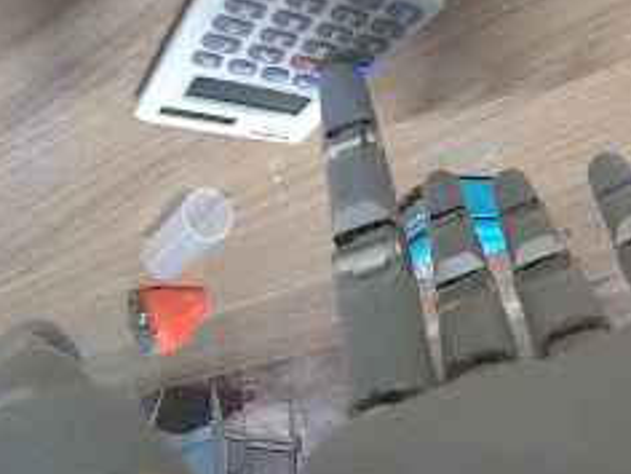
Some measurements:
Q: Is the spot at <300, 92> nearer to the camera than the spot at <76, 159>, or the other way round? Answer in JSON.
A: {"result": "spot at <300, 92>"}
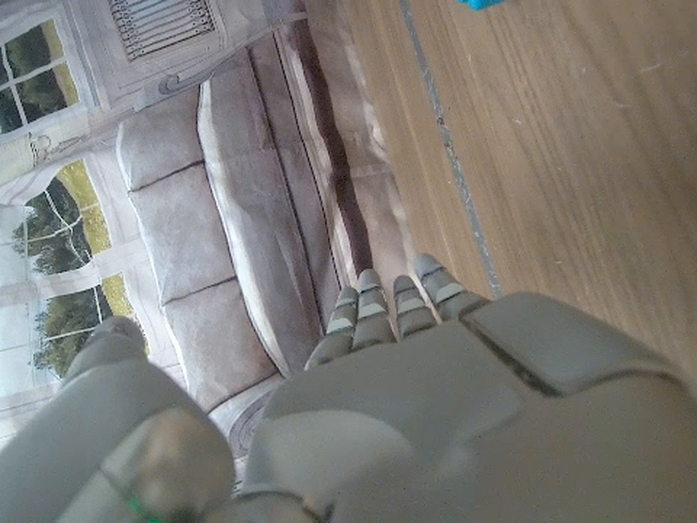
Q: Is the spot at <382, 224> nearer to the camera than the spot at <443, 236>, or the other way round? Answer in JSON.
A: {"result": "spot at <443, 236>"}
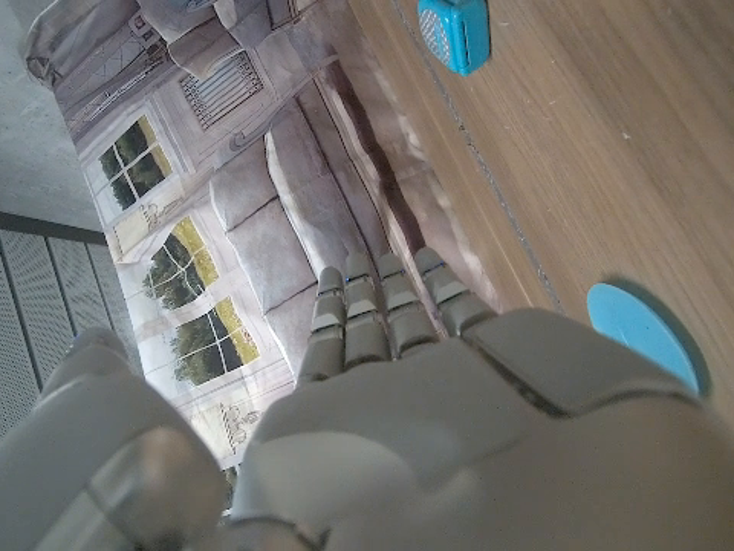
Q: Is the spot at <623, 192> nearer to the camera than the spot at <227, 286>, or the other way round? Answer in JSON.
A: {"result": "spot at <623, 192>"}
